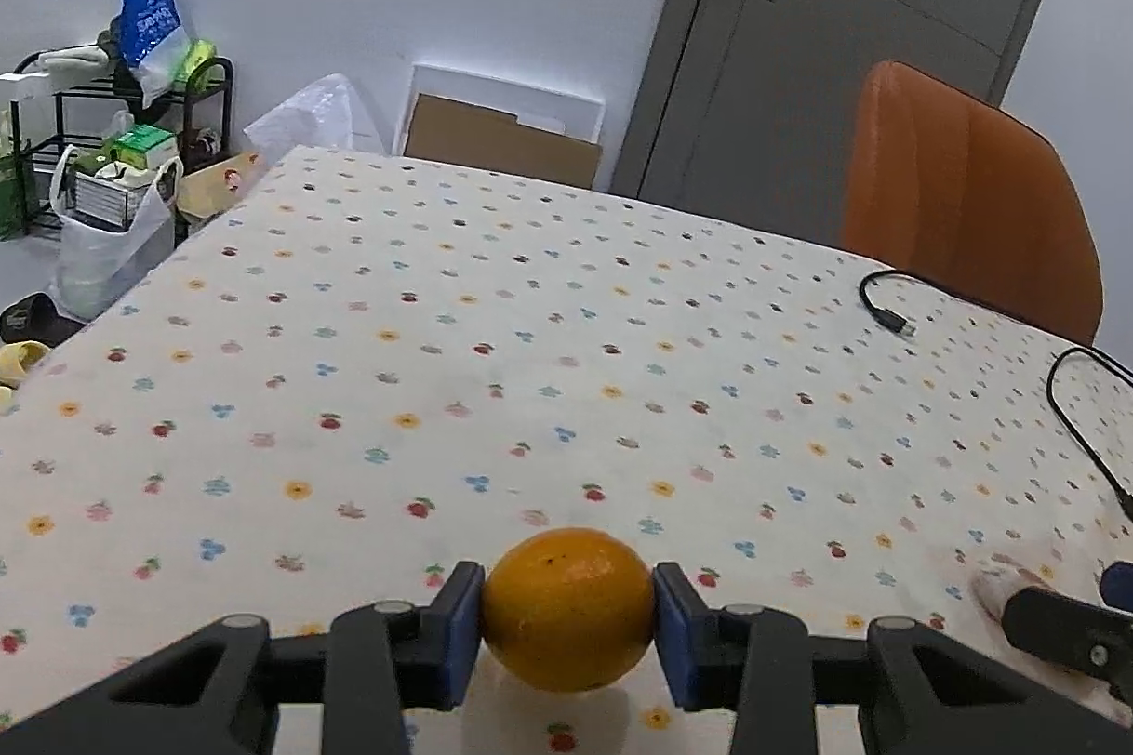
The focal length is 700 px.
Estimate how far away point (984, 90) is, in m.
1.34
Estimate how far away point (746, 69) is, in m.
1.38
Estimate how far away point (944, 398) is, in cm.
32.9
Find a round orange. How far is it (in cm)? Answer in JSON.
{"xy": [566, 605], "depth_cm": 12.4}
